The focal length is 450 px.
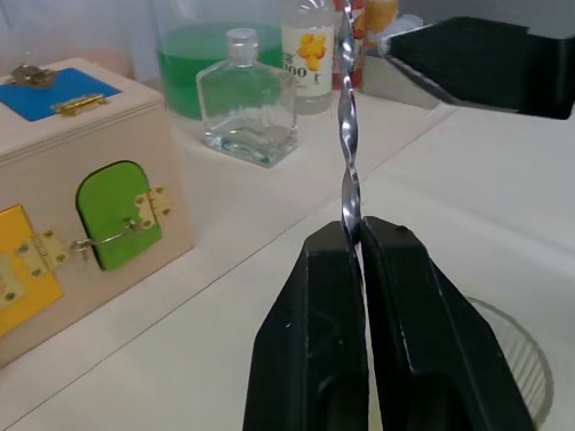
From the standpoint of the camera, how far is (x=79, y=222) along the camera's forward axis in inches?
11.27

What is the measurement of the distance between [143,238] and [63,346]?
8.5cm

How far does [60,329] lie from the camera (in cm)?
31.1

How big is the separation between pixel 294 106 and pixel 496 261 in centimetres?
23.6

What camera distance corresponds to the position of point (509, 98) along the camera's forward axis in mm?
152

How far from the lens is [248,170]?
1.511 ft

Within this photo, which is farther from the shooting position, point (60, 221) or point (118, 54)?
point (118, 54)

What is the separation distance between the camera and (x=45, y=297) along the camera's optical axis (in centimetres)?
29.0

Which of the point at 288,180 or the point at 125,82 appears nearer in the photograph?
the point at 125,82

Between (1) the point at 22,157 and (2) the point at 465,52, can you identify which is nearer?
(2) the point at 465,52

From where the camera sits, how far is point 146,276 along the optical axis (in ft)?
1.126

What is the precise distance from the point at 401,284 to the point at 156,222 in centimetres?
27.7

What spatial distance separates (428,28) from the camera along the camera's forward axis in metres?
0.141

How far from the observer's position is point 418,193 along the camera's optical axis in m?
0.414

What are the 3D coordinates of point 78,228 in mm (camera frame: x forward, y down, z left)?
(287, 8, 130)

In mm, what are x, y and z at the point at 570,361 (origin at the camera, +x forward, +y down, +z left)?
(268, 90, -173)

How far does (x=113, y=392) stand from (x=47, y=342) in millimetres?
66
